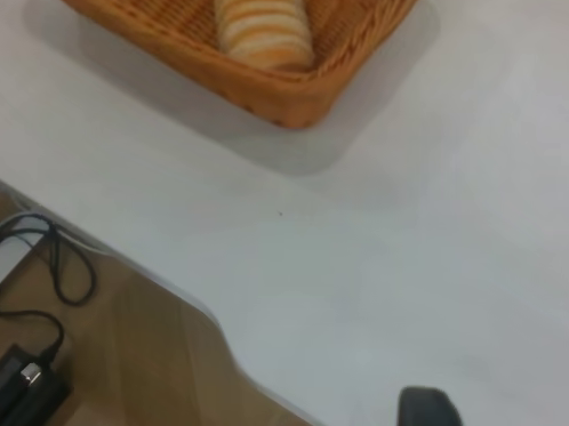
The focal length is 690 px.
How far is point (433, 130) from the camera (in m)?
0.51
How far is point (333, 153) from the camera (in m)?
0.50
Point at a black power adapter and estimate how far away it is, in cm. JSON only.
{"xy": [6, 388], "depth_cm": 125.9}
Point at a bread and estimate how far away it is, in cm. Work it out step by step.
Pixel: (257, 18)
Endpoints: (216, 28), (310, 28)
Size in the image = 310 - 216 = 94 px
Physical size ≈ 6.6 cm
Depth = focal length * physical size / size in the image = 690 * 6.6 / 94 = 48.4 cm
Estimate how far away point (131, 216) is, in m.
0.48
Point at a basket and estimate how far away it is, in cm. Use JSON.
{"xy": [288, 82], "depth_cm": 41.1}
